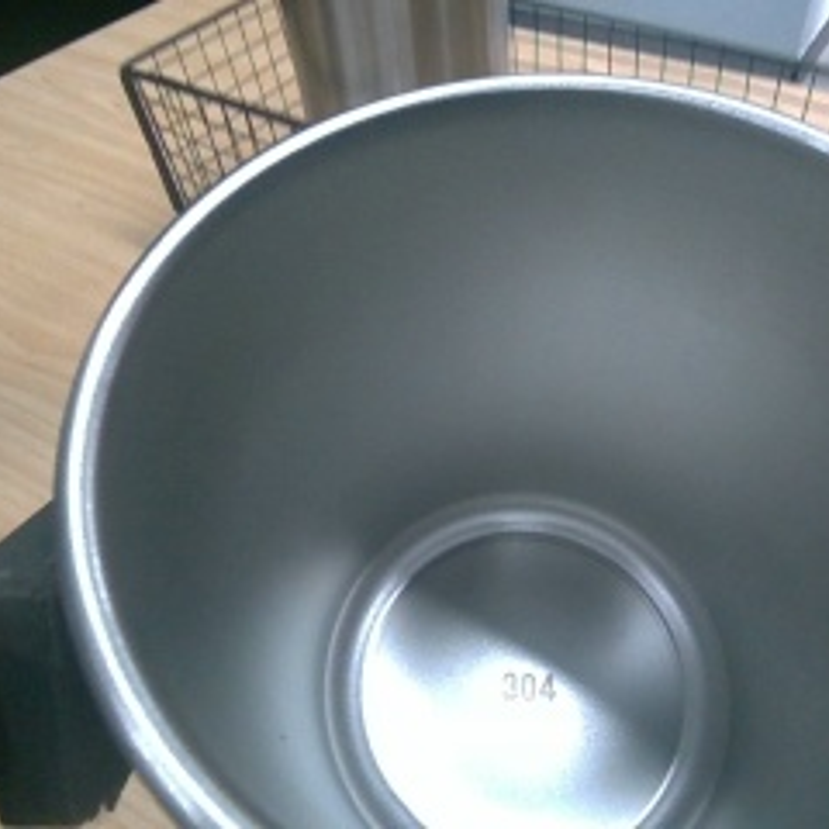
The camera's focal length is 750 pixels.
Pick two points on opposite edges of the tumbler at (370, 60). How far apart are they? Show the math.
Real size ≈ 8.1 cm
Endpoints: (295, 60), (506, 60)
Size in the image = 506 - 295 = 211 px
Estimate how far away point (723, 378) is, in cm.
10.0
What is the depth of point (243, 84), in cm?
47.8
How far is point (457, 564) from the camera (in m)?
0.13
